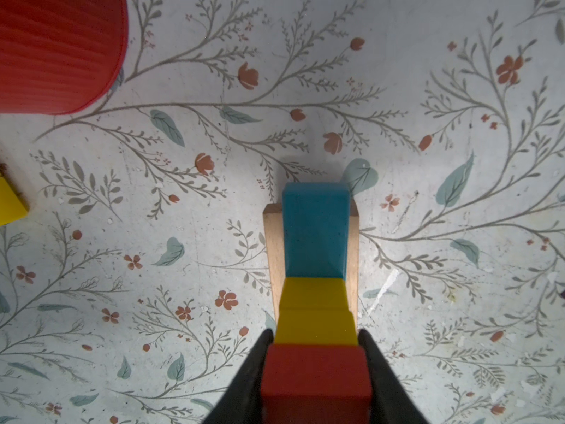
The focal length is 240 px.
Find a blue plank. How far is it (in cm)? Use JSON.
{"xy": [315, 255], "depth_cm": 11.1}
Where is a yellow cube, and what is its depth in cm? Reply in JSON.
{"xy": [305, 325], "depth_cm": 8.6}
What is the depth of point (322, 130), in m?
0.14
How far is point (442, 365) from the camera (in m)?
0.19
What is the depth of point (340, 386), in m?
0.06
